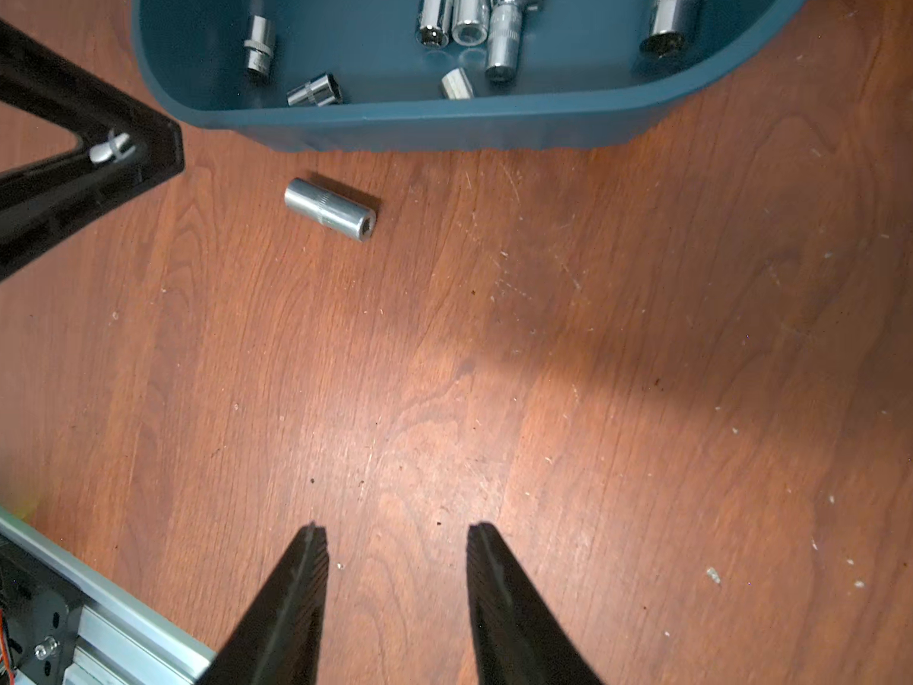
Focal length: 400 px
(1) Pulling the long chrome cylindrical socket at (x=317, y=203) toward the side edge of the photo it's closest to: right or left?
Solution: Left.
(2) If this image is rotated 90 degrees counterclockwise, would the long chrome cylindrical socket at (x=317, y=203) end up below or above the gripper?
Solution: Below.
